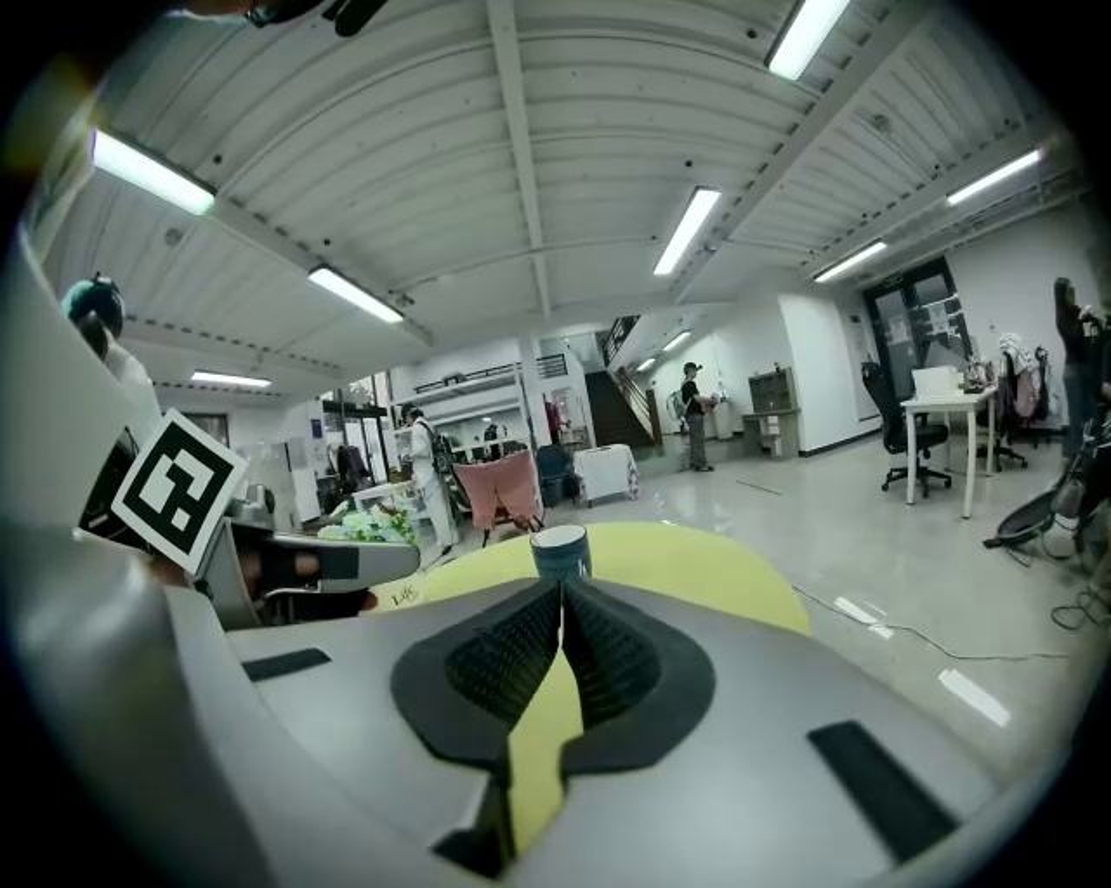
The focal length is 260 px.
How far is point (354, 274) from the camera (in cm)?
212.2
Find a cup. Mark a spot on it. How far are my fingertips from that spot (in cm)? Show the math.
Where the fingertips would meet: pixel (543, 572), depth ≈ 10.7 cm
Cup: pixel (561, 552), depth ≈ 32.6 cm
Ahead = object depth - fingertip depth = 32.6 - 10.7 = 21.9 cm
Right of the fingertips ≈ 0.9 cm
Down from the fingertips ≈ 8.1 cm
Straight-line distance = √(ahead² + right² + down²) = √(21.9² + 0.9² + 8.1²) = 23.4 cm
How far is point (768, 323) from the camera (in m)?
3.458
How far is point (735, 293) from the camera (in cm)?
395.4
